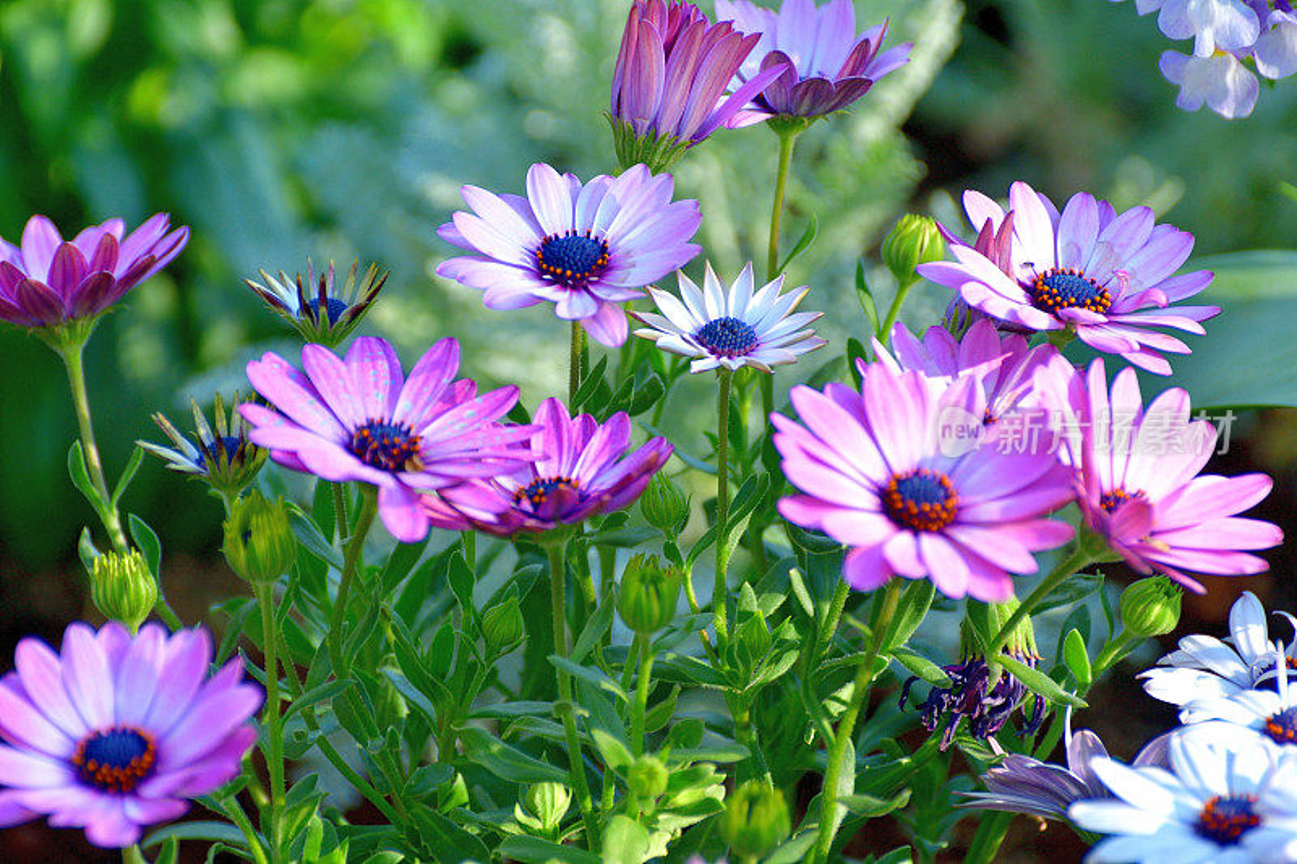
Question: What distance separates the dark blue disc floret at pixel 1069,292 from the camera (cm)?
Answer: Close to 37.4 cm.

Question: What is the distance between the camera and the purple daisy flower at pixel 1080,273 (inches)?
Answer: Close to 15.3 in.

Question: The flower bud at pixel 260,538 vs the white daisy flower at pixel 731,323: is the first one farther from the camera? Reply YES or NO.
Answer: NO

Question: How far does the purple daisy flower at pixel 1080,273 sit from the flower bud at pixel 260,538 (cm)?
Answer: Estimated: 17.8 cm.

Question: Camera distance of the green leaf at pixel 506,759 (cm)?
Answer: Roughly 35.9 cm from the viewpoint.

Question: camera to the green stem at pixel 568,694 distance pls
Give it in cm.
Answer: Around 36.0 cm.

